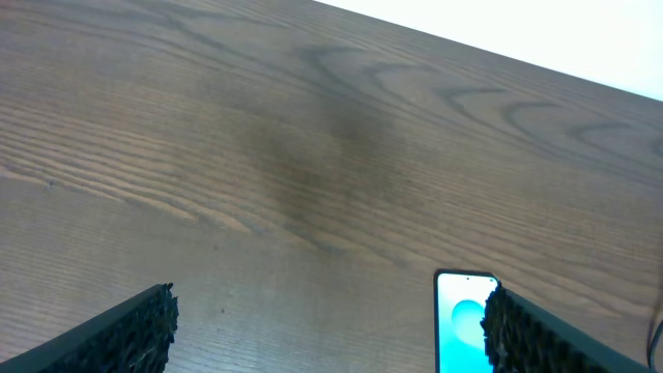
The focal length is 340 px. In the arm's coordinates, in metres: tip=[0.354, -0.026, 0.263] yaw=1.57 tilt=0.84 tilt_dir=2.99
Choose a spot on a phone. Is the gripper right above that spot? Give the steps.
Phone: pixel (463, 286)
Where the gripper would land: (286, 312)
Offset right in the picture: about 0.194 m
Offset up in the picture: about 0.030 m
Picture right, in the arm's axes = (cos(yaw), sin(yaw)) = (cos(1.57), sin(1.57)) = (0.001, 1.000)
Picture up, in the arm's axes = (-sin(yaw), cos(yaw)) = (-1.000, 0.001)
Move = offset right * picture right + offset up * picture up = 0.194 * (0.001, 1.000) + 0.030 * (-1.000, 0.001) = (-0.030, 0.194) m
New position = tip + move = (0.354, -0.026) + (-0.030, 0.194) = (0.324, 0.168) m
Distance to move = sqrt((-0.030)^2 + 0.194^2) = 0.196 m
Lined up (within 0.02 m)? 0.196 >= 0.02, so no
